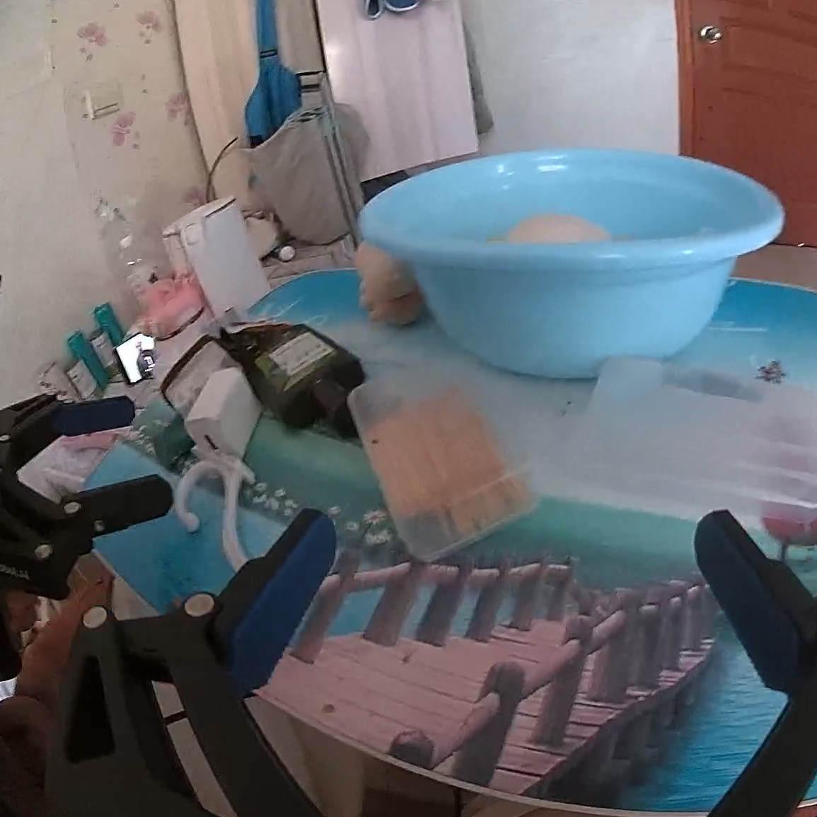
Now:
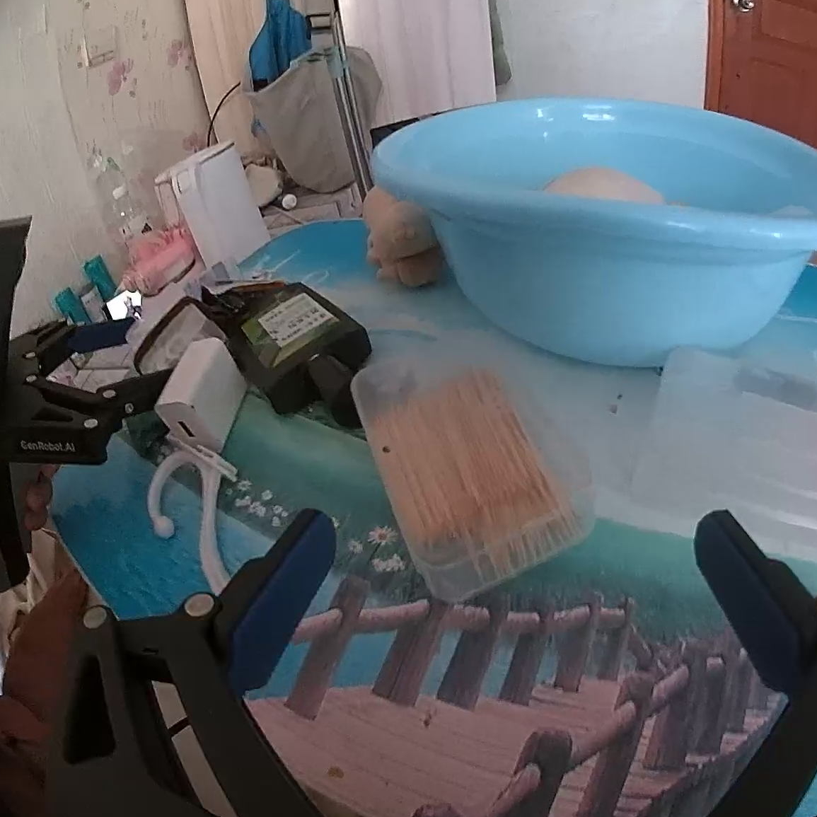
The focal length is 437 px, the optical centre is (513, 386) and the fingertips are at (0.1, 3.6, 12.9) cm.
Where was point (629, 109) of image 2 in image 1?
[580, 157]
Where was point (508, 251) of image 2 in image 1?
[474, 291]
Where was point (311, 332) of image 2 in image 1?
[315, 362]
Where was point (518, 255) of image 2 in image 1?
[481, 293]
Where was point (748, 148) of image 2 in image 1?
[685, 183]
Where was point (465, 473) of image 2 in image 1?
[439, 468]
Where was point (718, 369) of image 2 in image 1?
[644, 372]
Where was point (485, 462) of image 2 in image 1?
[455, 457]
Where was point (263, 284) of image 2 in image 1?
[272, 326]
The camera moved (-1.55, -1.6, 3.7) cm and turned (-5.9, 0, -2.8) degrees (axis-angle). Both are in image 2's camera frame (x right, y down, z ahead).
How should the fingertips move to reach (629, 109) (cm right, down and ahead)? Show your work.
In image 1: (580, 157)
Lens distortion: too large to triangulate
Depth ≈ 24.1 cm
Right of the camera ≈ 7.7 cm
Down from the camera ≈ -18.5 cm
Offset = (right, down, depth) - fingertips = (7.7, -18.5, 24.1) - (0.1, 3.6, 12.9) = (7.6, -22.1, 11.2) cm
Between the fingers? no
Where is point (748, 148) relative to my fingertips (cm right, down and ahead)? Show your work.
In image 1: (685, 183)
Lens distortion: too large to triangulate
Depth ≈ 20.7 cm
Right of the camera ≈ 14.1 cm
Down from the camera ≈ -14.4 cm
Offset = (right, down, depth) - fingertips = (14.1, -14.4, 20.7) - (0.1, 3.6, 12.9) = (14.0, -18.0, 7.8) cm
Between the fingers? no
